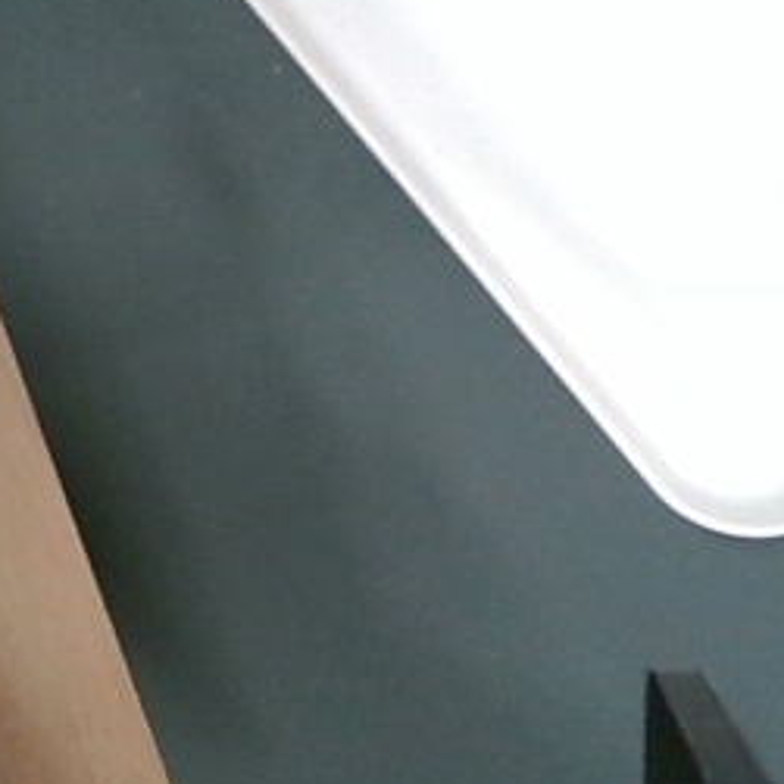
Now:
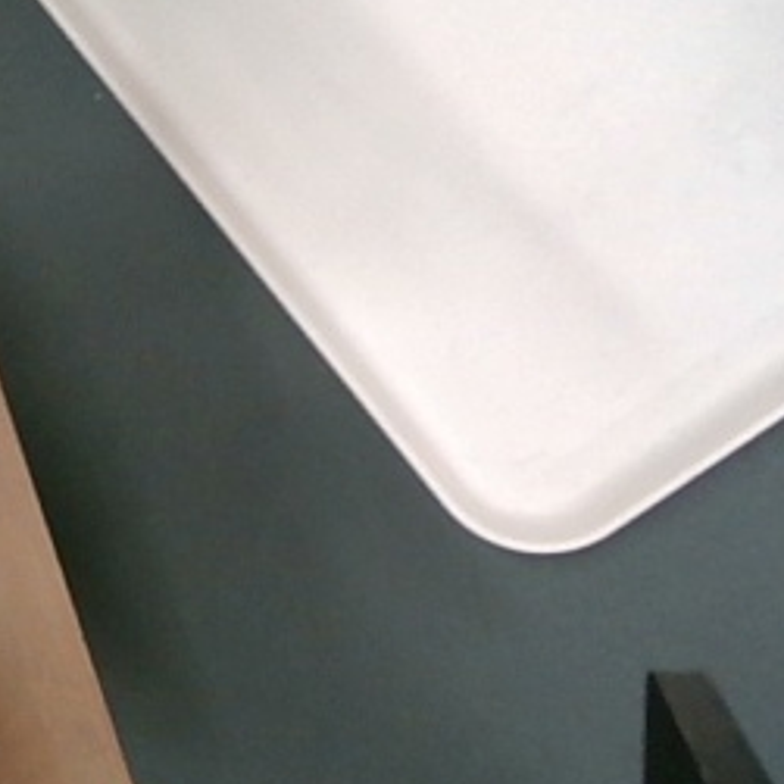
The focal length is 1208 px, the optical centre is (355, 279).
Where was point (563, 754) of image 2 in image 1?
[769, 743]
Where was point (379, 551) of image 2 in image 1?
[575, 534]
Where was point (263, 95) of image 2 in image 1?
[456, 63]
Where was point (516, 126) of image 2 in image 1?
[730, 90]
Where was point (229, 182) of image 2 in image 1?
[419, 155]
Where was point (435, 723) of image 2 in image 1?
[632, 710]
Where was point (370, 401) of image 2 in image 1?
[569, 380]
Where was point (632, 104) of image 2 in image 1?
out of view
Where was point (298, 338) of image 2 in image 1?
[491, 316]
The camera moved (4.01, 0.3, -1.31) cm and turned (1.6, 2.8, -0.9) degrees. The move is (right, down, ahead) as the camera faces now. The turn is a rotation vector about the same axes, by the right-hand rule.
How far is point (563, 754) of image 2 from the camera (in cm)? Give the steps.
Same point in image 1: (769, 743)
Lens distortion: small
Without the rotation = (769, 743) rotated by (-1.6, -2.8, 0.9) degrees = (701, 781)
Disparity in x = 701 - 563 = 138 px
Pixels from centre = 701 - 355 = 346 px
Depth = (focal length * move right - pixels from centre * move ahead) / disparity = (1208 * 4.01 - 346 * (-1.31)) / 138 = (4844.08 - (-453.26)) / 138 = 5297.34 / 138 = 38.4 cm
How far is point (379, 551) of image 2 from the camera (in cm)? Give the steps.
Same point in image 1: (575, 534)
Lens distortion: small
Without the rotation = (575, 534) rotated by (-1.6, -2.8, 0.9) degrees = (511, 570)
Disparity in x = 511 - 379 = 132 px
Pixels from centre = 511 - 355 = 156 px
Depth = (focal length * move right - pixels from centre * move ahead) / disparity = (1208 * 4.01 - 156 * (-1.31)) / 132 = (4844.08 - (-204.36)) / 132 = 5048.44 / 132 = 38.2 cm
